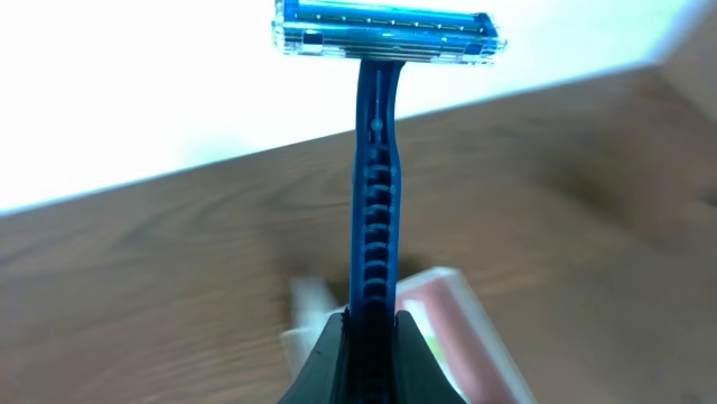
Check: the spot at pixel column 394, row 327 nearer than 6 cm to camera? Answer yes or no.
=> No.
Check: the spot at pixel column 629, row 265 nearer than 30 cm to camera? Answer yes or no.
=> No.
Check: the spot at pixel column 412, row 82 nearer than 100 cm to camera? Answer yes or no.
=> Yes.
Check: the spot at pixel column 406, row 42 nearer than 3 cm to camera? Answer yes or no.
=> No.
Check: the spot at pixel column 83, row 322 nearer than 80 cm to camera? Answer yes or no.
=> Yes.
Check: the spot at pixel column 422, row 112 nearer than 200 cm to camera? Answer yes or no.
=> Yes.
